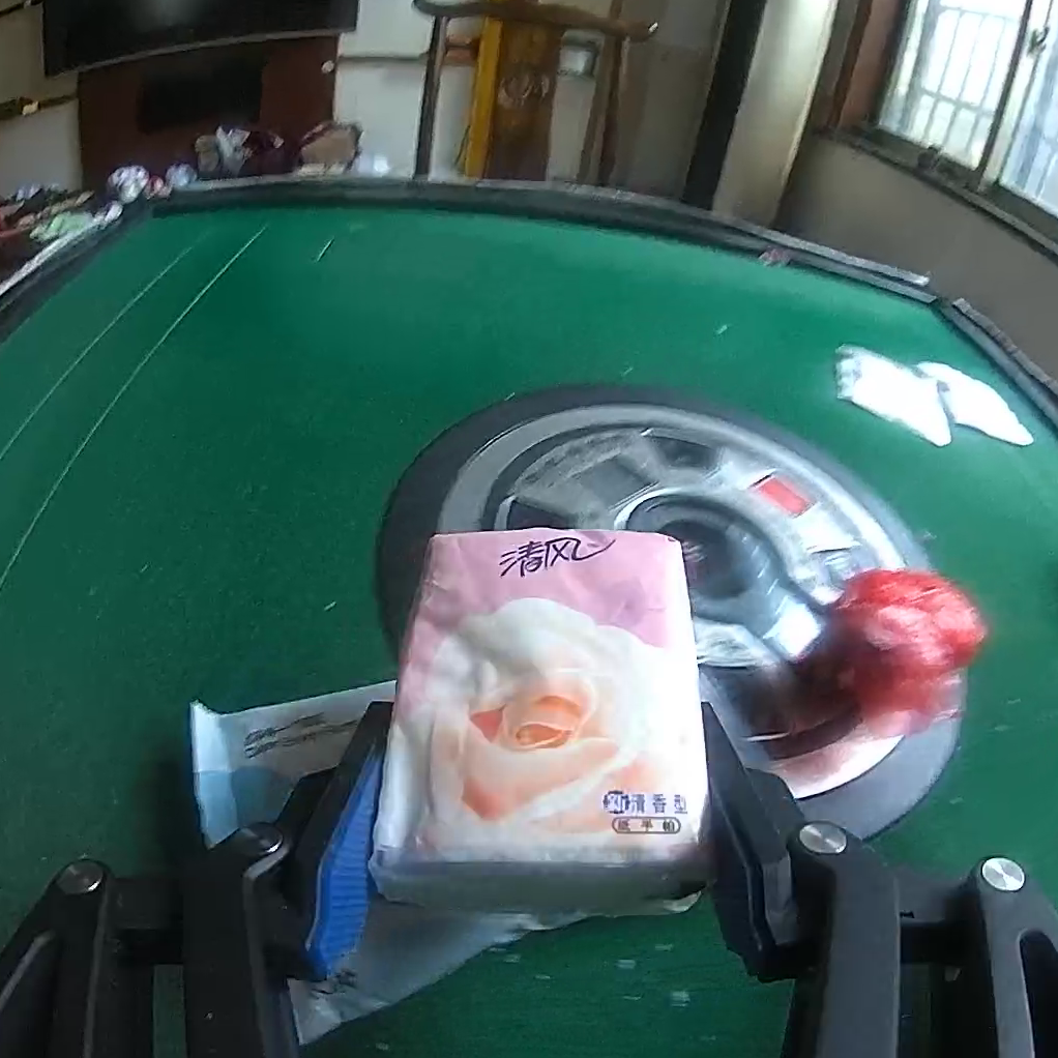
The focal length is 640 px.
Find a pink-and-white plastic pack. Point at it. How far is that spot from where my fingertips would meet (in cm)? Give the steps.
Where the fingertips would meet: at (538, 719), depth ≈ 13.1 cm
Pink-and-white plastic pack: at (545, 782), depth ≈ 9.7 cm
Forward = object depth − fingertip depth = 9.7 − 13.1 = -3.4 cm
Right of the fingertips ≈ 0.1 cm
Down from the fingertips ≈ 0.2 cm
Distance = √(forward² + right² + down²) = √((-3.4)² + 0.1² + 0.2²) = 3.4 cm
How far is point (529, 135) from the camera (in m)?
1.06
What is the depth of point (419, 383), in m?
0.29
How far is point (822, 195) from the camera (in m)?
1.71
